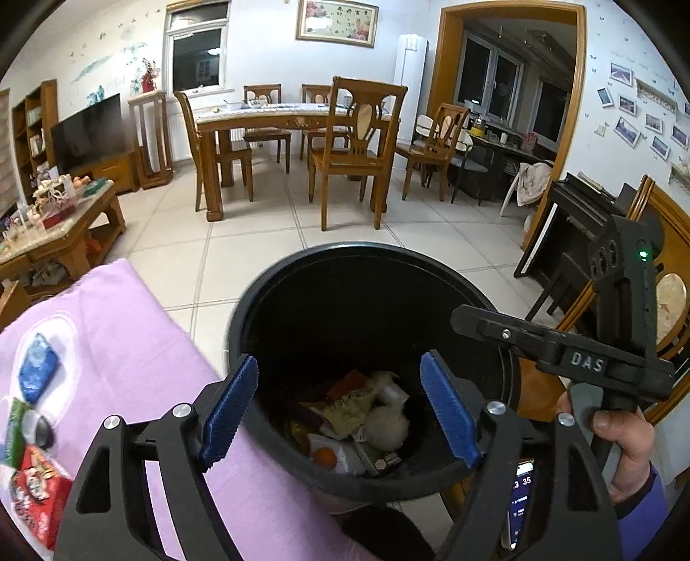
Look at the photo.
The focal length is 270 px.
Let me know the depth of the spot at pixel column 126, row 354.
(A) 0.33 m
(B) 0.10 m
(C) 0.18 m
(C)
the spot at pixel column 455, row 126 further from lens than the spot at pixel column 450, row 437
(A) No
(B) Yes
(B)
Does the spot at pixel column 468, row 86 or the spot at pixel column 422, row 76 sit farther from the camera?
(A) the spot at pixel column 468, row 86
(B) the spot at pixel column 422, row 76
(A)
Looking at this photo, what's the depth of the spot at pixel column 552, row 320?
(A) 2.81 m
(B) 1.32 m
(B)
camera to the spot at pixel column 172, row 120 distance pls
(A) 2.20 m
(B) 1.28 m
(A)
